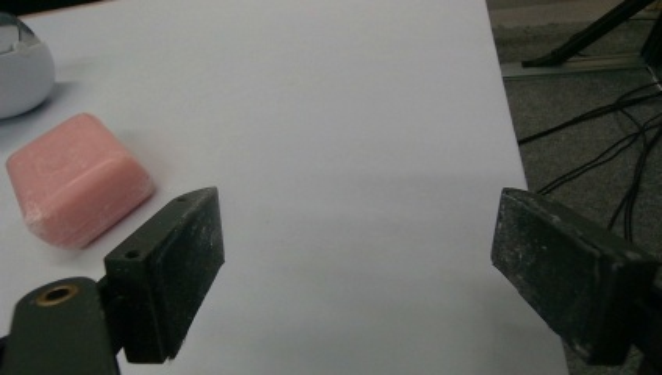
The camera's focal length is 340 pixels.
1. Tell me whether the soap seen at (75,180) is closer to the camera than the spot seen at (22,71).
yes
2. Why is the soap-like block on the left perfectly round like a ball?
It isn't round like a ball; it is a squarish block with rounded edges.
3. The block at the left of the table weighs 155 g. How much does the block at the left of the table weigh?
155 g
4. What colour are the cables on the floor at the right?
The cables on the floor are black.
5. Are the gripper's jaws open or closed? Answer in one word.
Open
